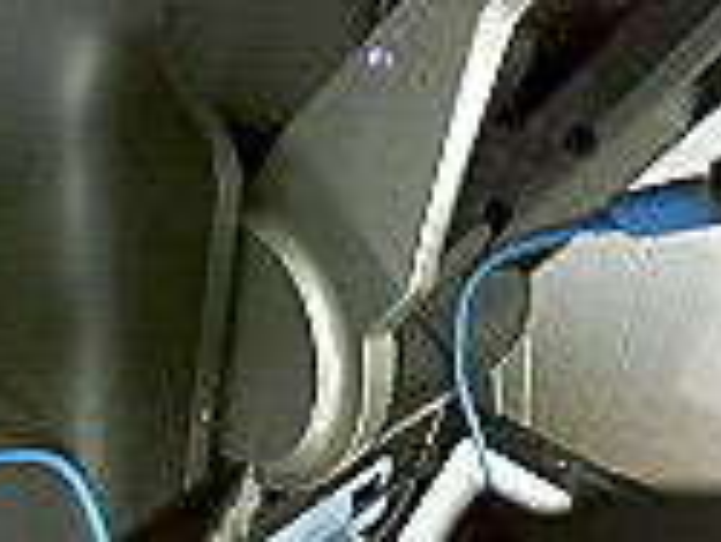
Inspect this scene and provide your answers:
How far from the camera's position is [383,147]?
17.0 centimetres

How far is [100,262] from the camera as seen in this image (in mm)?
183

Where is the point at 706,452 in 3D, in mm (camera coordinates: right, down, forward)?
(890, 472, 1412)

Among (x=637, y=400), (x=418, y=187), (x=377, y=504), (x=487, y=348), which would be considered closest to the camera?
(x=418, y=187)

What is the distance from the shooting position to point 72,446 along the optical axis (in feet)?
0.622

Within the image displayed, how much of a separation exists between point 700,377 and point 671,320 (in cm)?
17.7

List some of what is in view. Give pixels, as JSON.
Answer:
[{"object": "blue cable", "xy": [464, 331]}]

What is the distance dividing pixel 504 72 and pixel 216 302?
4.90 inches

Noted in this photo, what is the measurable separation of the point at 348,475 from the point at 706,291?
1.005 meters

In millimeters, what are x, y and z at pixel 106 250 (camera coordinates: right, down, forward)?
(-93, -8, 183)

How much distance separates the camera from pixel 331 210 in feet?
0.582

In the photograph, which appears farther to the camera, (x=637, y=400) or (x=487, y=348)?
(x=637, y=400)

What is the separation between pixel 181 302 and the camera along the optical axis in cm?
18.7

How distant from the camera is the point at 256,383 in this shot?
0.639 feet

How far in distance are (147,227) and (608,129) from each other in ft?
0.496

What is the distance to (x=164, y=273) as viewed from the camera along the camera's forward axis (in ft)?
0.607

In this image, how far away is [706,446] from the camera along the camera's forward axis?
55.05 inches

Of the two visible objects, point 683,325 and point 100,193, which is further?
point 683,325
